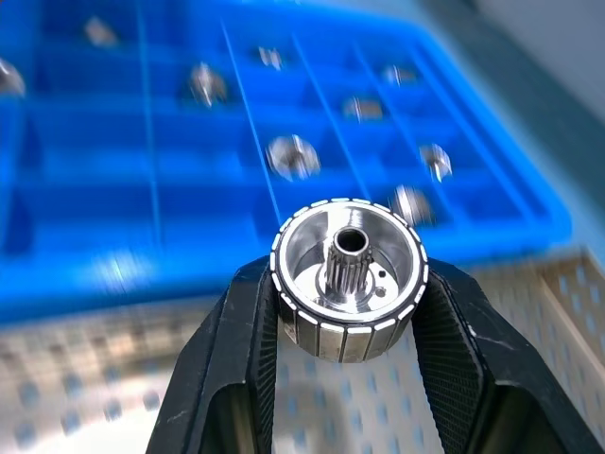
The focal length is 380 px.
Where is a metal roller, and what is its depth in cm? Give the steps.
Pixel: (348, 280)
Opposite edges: (349, 199), (349, 361)
Apparent size = 361 - 199 = 162 px
Actual size ≈ 3.8 cm
Distance = focal length * actual size / apparent size = 380 * 3.8 / 162 = 8.9 cm
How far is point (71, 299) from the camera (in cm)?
12.7
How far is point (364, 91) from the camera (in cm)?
28.7
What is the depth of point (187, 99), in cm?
23.8
